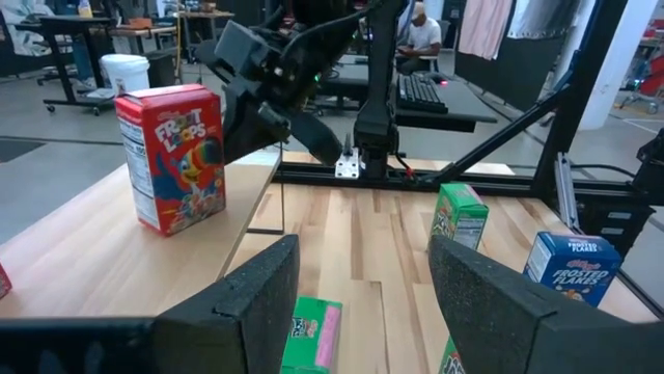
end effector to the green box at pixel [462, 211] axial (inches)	12
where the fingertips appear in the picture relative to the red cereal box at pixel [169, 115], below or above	below
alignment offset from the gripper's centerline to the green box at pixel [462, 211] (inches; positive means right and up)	6, -5
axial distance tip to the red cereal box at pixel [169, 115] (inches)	7
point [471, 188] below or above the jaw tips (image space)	above
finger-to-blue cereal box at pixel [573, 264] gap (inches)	14
